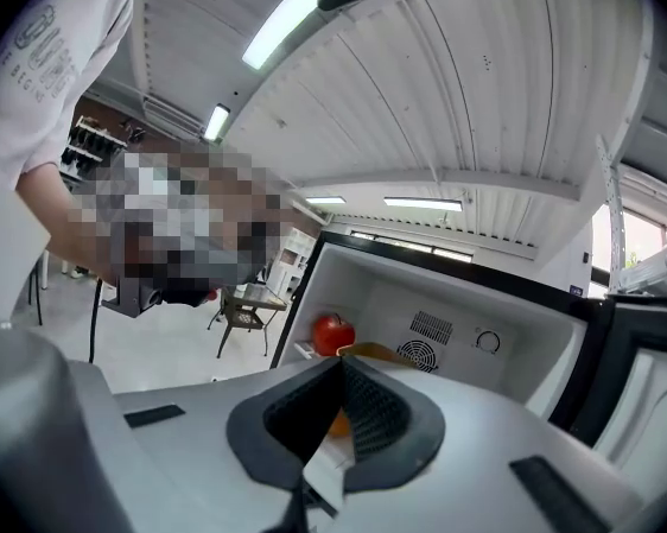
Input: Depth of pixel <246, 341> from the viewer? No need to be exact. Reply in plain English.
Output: 190 cm, roughly.
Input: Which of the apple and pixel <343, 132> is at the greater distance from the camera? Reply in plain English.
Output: pixel <343, 132>
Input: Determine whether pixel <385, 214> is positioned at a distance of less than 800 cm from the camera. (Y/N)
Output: Y
